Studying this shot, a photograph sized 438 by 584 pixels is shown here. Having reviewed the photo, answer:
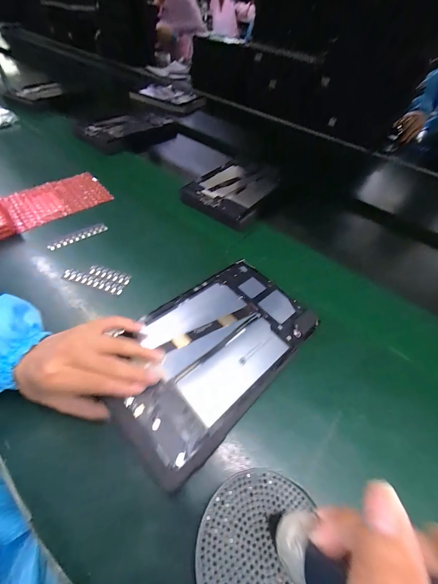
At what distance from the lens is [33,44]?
1.520 meters

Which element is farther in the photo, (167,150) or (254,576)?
(167,150)

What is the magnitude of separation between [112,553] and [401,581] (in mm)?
233

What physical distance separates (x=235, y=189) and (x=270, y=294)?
0.291 metres

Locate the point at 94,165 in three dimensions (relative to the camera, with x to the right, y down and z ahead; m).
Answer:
(-0.341, -0.347, 0.674)

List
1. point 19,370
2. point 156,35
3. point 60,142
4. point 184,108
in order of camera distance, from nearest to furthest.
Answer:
1. point 19,370
2. point 60,142
3. point 184,108
4. point 156,35

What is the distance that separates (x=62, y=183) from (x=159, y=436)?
515 mm

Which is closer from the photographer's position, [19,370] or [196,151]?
[19,370]

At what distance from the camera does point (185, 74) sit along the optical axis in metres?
1.148

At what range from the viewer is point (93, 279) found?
0.373m

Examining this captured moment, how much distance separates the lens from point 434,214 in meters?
0.906

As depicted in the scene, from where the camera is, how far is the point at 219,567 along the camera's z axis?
20.3 cm

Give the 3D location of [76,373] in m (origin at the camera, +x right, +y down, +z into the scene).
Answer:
(-0.127, 0.073, 0.219)

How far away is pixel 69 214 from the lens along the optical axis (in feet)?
1.504

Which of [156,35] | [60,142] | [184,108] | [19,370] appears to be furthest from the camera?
[156,35]

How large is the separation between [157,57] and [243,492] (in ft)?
6.155

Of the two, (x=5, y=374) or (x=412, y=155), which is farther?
(x=412, y=155)

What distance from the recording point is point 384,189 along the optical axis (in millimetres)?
968

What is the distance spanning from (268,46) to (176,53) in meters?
0.769

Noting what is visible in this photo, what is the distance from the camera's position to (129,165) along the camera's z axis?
670mm

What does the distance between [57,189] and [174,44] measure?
130.7 cm

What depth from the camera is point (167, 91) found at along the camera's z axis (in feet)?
2.911

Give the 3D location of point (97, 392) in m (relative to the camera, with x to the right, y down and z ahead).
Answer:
(-0.111, 0.092, 0.225)
